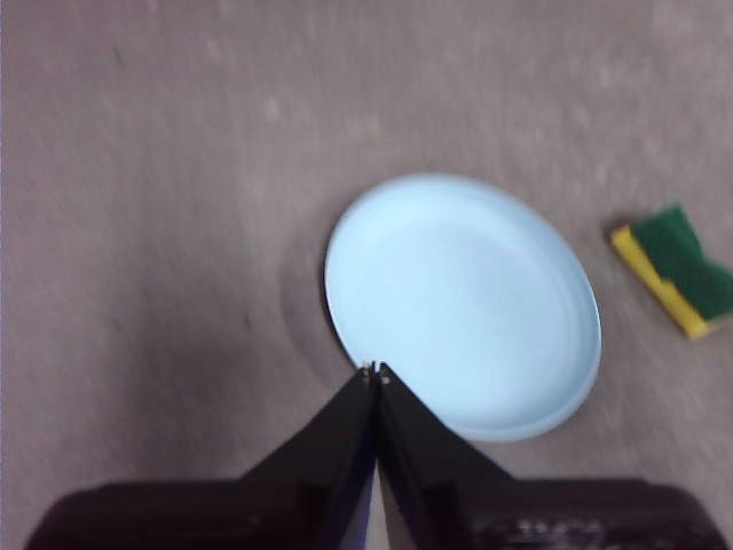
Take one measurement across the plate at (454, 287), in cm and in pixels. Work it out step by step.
Actual span ≈ 20.6 cm
Edges: (341, 219), (591, 385)
Apparent span = √((591 − 341)² + (385 − 219)²) = 300 px
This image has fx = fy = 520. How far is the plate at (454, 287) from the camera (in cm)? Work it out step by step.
Depth = focal length × actual span / apparent span = 520 × 20.6 / 300 = 35.7 cm
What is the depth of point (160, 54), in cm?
43.4
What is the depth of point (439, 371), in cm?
34.6
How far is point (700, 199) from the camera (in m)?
0.521
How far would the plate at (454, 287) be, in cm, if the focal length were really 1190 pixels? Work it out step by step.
Depth = focal length × actual span / apparent span = 1190 × 20.6 / 300 = 81.7 cm
